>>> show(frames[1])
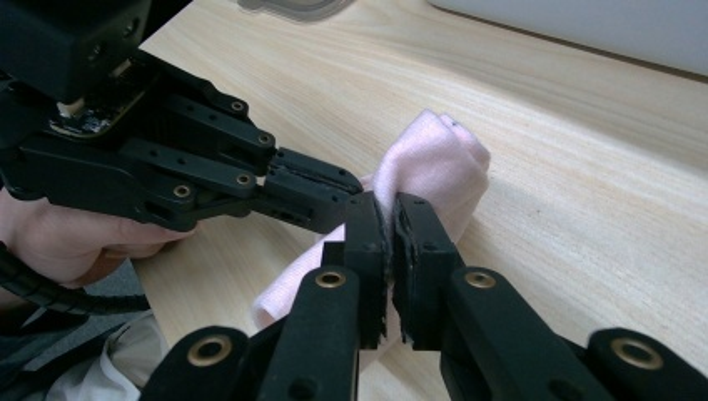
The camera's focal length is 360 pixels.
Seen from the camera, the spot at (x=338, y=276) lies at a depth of 65 millimetres.
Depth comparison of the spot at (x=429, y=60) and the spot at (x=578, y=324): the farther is the spot at (x=429, y=60).
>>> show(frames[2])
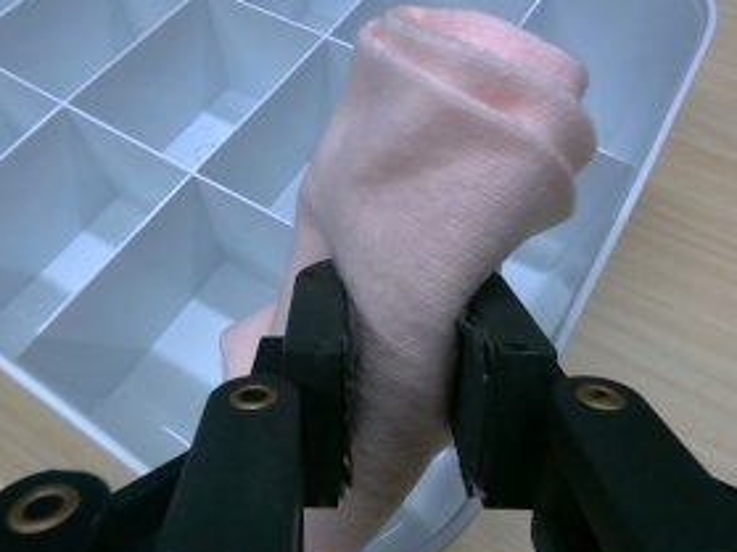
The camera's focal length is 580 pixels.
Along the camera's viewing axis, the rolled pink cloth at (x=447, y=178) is 79 millimetres out.
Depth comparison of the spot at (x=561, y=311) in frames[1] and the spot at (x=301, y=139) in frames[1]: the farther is the spot at (x=301, y=139) in frames[1].
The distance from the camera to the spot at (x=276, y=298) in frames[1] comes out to 95 millimetres.
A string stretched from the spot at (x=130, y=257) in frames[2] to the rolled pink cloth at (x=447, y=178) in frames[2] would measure 137 millimetres.
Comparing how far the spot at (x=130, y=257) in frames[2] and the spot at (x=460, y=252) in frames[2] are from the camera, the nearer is the spot at (x=460, y=252) in frames[2].
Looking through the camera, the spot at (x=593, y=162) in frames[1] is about 164 millimetres away.
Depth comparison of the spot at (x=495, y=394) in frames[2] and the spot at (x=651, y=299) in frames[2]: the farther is the spot at (x=651, y=299) in frames[2].
